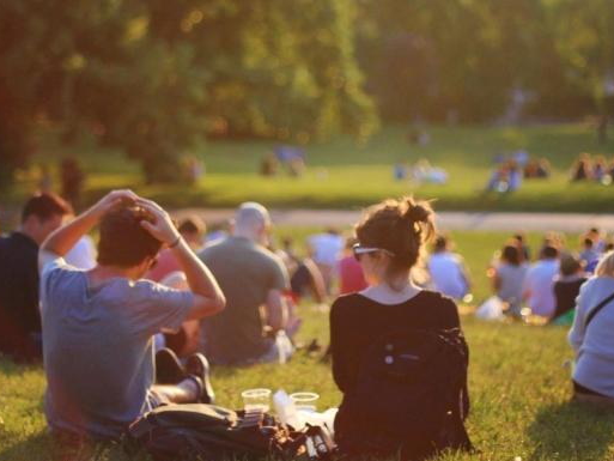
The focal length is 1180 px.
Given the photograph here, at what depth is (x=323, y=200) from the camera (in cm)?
3662

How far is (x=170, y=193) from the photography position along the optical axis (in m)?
37.8

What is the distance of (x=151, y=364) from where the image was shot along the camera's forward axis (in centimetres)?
667

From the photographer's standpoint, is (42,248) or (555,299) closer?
(42,248)

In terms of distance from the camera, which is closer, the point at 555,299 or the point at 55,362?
the point at 55,362

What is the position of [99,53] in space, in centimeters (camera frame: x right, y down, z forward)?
(-577, -493, 3280)

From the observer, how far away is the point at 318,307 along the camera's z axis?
1537cm

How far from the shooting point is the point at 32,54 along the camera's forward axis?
30166 mm

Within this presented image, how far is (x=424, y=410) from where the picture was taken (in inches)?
240

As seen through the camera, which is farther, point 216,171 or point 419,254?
point 216,171

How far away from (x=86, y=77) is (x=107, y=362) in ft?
86.2

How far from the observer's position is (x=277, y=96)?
35.3 meters

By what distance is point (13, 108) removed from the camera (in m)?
32.5

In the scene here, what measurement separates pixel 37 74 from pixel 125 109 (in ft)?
9.09

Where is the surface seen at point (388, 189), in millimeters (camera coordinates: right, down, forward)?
(2826, -1413, 40865)

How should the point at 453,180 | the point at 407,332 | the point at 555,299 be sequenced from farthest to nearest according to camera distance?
the point at 453,180 > the point at 555,299 > the point at 407,332

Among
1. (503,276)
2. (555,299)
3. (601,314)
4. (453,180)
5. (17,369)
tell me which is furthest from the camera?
(453,180)

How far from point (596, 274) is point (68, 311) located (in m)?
3.45

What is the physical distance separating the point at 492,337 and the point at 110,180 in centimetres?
3442

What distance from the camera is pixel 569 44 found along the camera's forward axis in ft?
233

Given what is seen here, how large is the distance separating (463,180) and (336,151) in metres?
20.7

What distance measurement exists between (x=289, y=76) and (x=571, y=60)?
43.3m

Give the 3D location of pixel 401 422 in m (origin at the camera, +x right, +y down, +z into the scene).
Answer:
(0.49, 0.99, 6.05)
